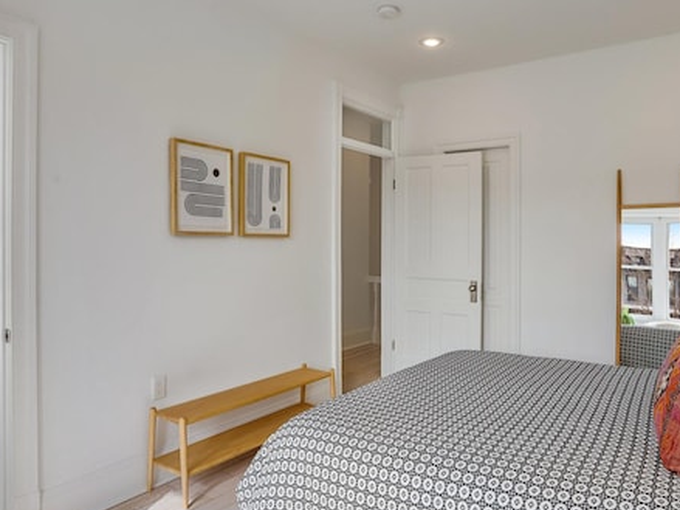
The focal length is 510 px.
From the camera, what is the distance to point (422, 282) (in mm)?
4232

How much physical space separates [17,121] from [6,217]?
389 mm

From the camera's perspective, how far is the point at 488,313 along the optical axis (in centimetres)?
400

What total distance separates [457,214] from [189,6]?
2.34 meters

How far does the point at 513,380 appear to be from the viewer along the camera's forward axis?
2179 millimetres

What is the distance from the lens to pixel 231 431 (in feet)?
9.79

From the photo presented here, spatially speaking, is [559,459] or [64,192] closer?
[559,459]

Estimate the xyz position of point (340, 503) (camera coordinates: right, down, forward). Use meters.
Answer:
(0.01, 0.73, 1.51)

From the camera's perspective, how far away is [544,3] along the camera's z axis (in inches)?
109

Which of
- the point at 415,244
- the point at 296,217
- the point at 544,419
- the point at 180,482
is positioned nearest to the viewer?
the point at 544,419

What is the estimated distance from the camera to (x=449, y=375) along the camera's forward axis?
7.49 ft

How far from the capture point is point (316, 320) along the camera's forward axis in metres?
3.63

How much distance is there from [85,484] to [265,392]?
2.96 feet

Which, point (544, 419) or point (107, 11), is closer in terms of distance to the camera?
point (544, 419)

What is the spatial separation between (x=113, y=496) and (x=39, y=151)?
1598mm

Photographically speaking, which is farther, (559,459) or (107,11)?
(107,11)

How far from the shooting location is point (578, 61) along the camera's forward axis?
136 inches

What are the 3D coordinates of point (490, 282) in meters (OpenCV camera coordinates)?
(1.22, 0.23, 4.01)

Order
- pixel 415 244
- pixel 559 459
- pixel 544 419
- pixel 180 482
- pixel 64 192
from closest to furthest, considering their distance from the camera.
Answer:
1. pixel 559 459
2. pixel 544 419
3. pixel 64 192
4. pixel 180 482
5. pixel 415 244

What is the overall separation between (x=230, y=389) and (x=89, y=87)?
5.61ft

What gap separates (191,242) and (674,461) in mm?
2383

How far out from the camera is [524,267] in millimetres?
3744

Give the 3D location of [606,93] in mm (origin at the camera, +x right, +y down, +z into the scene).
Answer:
(1863, -1126, 3348)
